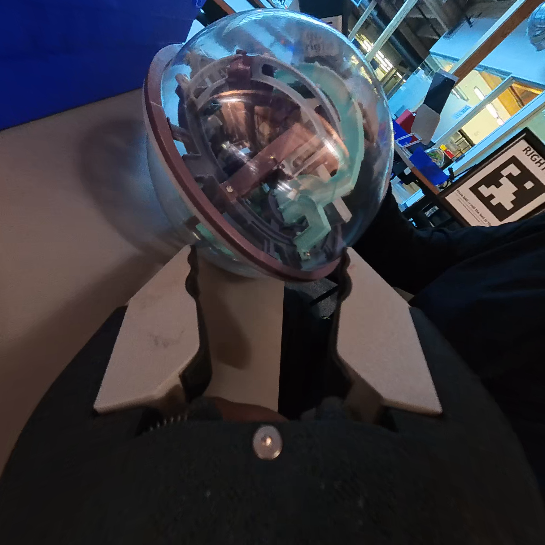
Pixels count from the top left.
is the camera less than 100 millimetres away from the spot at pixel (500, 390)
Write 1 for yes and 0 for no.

0

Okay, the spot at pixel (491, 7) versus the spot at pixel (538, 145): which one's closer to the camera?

The spot at pixel (538, 145).

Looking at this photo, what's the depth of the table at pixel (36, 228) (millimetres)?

140 millimetres.

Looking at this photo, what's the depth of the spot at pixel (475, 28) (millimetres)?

4677 millimetres.

